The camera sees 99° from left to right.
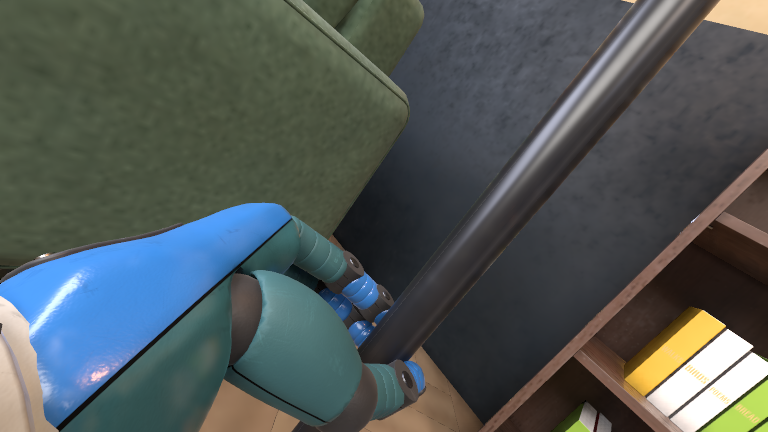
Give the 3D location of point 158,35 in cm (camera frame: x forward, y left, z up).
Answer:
(32.8, 22.6, 18.1)

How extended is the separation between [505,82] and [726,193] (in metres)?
0.716

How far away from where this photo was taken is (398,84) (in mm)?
1363

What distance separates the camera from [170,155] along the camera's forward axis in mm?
406

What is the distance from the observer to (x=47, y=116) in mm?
318

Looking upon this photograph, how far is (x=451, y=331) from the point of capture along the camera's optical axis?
3.453 feet

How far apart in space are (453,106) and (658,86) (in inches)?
22.64

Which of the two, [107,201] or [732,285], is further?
[732,285]

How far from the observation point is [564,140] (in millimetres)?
120

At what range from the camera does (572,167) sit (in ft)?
0.410

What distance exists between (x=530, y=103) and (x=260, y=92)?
888mm

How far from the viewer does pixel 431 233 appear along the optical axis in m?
1.155

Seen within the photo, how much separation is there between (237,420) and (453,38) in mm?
1330

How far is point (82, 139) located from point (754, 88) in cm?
123.9

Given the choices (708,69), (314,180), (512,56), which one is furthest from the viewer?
(512,56)

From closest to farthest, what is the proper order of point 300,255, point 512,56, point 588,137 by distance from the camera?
point 588,137, point 300,255, point 512,56

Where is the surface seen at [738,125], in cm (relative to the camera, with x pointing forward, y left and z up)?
(74.7, -80.7, 20.6)

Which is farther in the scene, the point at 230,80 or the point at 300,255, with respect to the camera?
the point at 230,80

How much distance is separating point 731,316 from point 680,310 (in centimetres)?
8.0

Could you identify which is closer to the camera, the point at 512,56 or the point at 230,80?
the point at 230,80

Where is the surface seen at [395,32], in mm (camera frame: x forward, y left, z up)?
(626, -22, 350)

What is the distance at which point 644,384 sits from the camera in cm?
59.2

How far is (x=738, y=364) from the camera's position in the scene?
53.1cm
